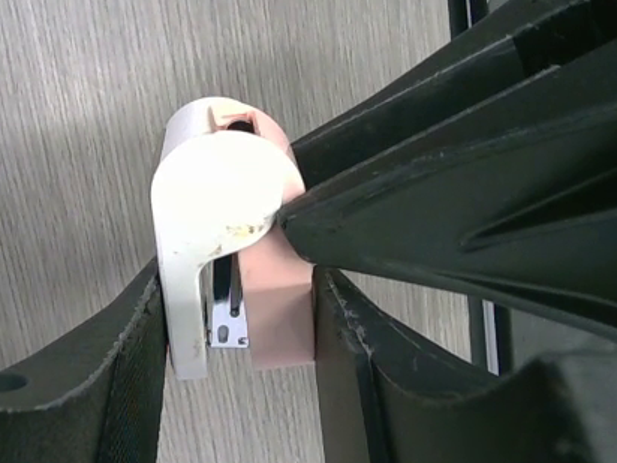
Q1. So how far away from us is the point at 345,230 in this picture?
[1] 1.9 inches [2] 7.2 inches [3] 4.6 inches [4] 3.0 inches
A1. [3]

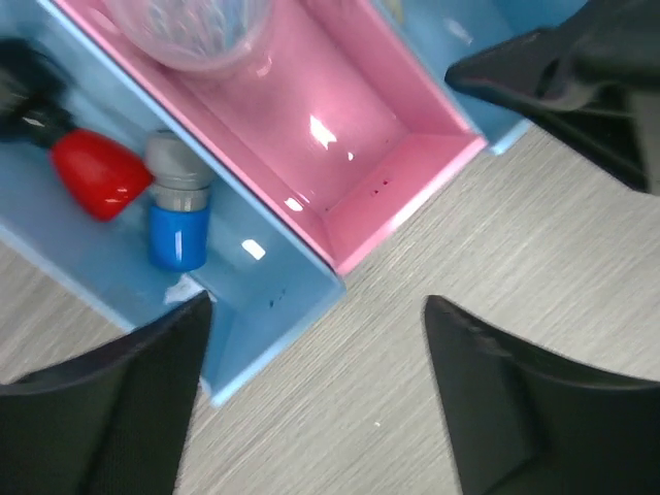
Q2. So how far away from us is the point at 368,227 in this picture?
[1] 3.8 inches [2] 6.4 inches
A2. [2]

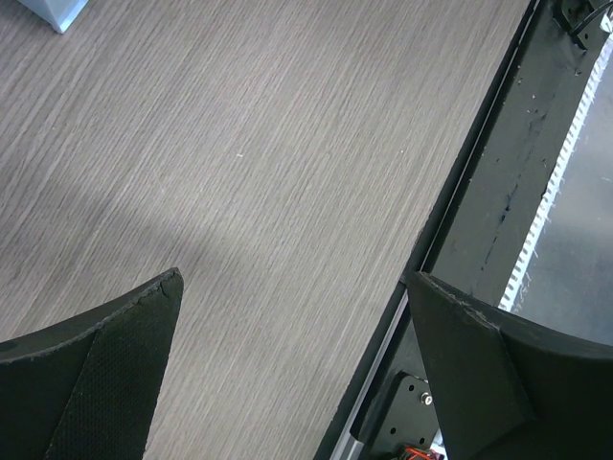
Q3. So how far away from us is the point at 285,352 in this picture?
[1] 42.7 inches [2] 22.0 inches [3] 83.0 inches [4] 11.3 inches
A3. [4]

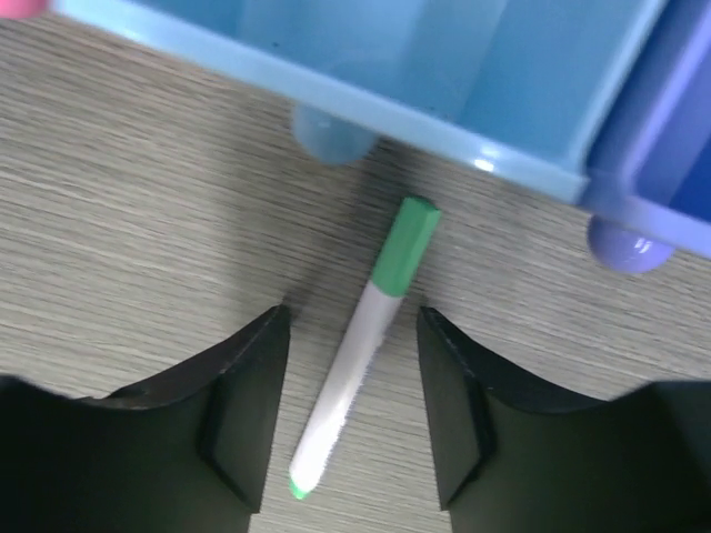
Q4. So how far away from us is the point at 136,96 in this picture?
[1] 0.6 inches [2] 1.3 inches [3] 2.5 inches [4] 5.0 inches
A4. [4]

